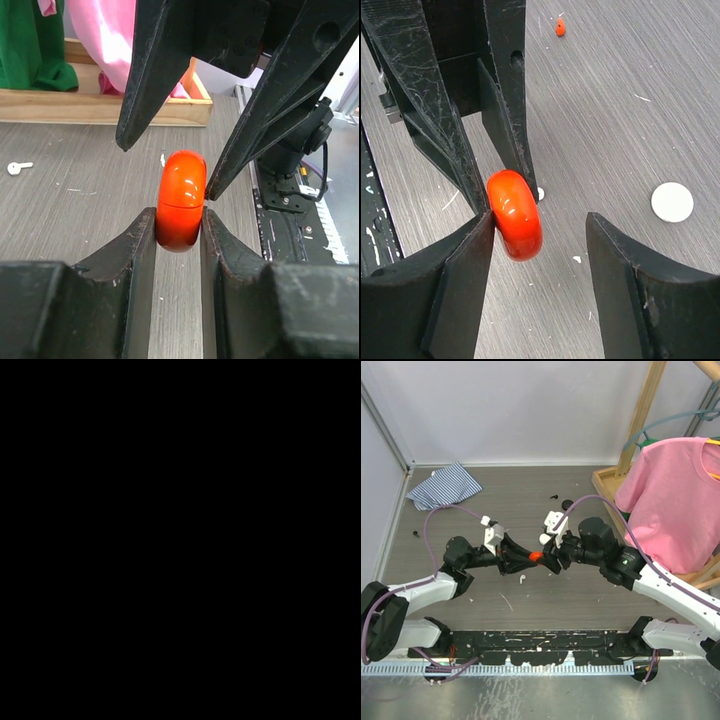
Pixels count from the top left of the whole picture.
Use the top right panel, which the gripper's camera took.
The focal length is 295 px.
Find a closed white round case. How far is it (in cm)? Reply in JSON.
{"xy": [673, 202], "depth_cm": 35.5}
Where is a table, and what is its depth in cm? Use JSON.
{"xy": [683, 89], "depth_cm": 41.6}
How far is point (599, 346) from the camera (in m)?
0.327
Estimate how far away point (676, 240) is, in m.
0.359
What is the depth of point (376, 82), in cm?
42.3
